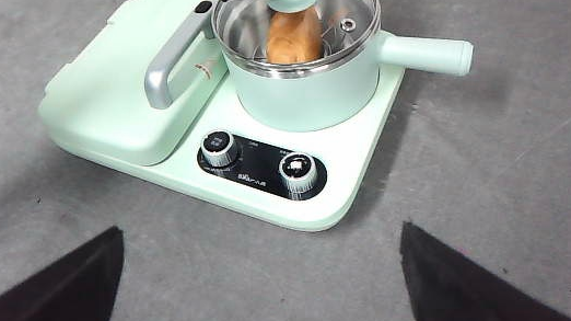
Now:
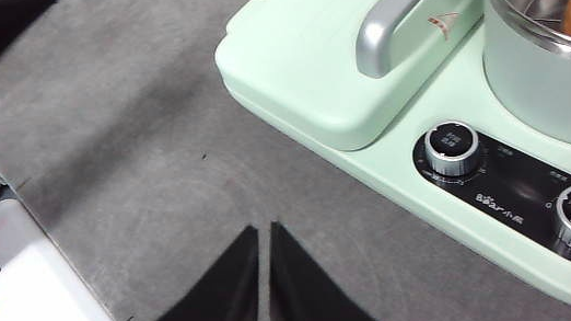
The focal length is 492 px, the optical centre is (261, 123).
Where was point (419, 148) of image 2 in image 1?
[199, 152]
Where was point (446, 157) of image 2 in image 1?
[215, 153]
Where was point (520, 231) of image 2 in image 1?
[267, 191]
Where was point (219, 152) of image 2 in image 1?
[53, 194]
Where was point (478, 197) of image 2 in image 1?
[239, 176]
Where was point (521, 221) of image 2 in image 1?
[265, 184]
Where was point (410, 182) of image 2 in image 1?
[199, 177]
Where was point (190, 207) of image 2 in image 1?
[32, 243]
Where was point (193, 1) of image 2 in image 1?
[13, 76]
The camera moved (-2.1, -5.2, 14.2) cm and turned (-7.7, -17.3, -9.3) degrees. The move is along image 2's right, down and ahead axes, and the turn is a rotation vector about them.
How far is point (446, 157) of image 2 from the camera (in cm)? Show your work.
In image 1: (215, 153)
Lens distortion: small
Corrected for the turn = (215, 153) rotated by (7.7, 17.3, 9.3) degrees = (366, 91)
Parallax in x = 366 - 446 = -80 px
Pixels from centre = 366 - 261 = 105 px
Depth = (focal length · move right - pixels from centre · move ahead) / parallax = (492 · (-2.1) - 105 · 14.2) / (-80) = (-1033.2 - 1491) / (-80) = -2524.2 / (-80) = 31.6 cm
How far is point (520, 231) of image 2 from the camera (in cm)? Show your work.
In image 1: (267, 191)
Lens distortion: small
Corrected for the turn = (267, 191) rotated by (7.7, 17.3, 9.3) degrees = (413, 138)
Parallax in x = 413 - 520 = -107 px
Pixels from centre = 413 - 261 = 152 px
Depth = (focal length · move right - pixels from centre · move ahead) / parallax = (492 · (-2.1) - 152 · 14.2) / (-107) = (-1033.2 - 2158.4) / (-107) = -3191.6 / (-107) = 29.8 cm
